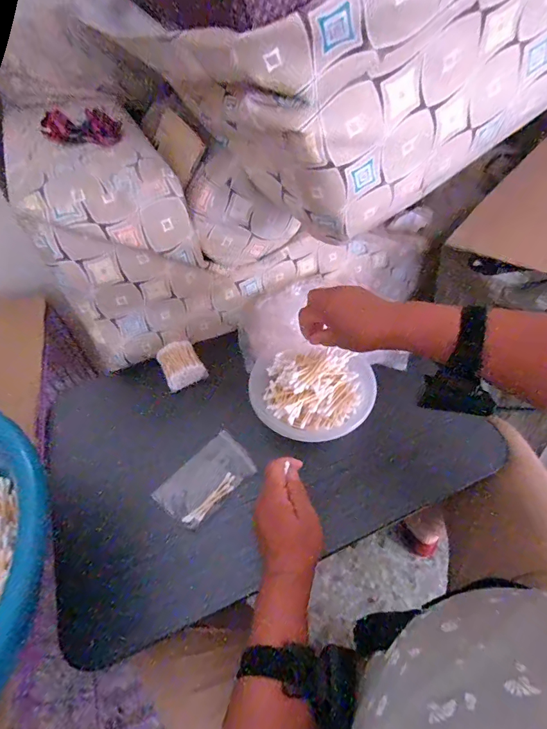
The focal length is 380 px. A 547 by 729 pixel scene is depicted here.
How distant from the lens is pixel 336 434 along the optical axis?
0.482 meters

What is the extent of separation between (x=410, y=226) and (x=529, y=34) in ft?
1.246

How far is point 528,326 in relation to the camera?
0.352 meters

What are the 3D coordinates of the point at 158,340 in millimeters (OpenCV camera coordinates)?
(-184, -39, 603)

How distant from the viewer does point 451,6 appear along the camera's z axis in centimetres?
29.9

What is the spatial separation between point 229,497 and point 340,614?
0.497m

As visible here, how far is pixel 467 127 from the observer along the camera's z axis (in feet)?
1.313

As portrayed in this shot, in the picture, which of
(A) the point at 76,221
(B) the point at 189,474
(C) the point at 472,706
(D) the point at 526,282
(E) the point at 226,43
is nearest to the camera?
(C) the point at 472,706

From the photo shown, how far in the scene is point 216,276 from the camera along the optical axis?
573 mm

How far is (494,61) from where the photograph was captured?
1.193 ft

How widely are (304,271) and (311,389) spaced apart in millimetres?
243

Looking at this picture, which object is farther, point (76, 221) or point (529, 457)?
point (529, 457)

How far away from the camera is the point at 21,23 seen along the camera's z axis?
53.9 cm

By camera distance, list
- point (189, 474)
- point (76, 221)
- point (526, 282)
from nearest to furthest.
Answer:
point (76, 221) → point (189, 474) → point (526, 282)

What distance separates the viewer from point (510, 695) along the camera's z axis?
19.5 cm

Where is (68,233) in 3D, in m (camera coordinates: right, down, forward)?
(-0.235, -0.150, 0.431)

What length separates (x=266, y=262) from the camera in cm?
59.8

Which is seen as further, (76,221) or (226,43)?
(76,221)

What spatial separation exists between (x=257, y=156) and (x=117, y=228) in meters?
0.183

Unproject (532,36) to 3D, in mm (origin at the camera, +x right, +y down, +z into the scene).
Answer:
(247, -313, 359)

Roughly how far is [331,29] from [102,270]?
1.152 ft

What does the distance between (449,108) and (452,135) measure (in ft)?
0.105

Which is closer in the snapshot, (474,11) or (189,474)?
(474,11)
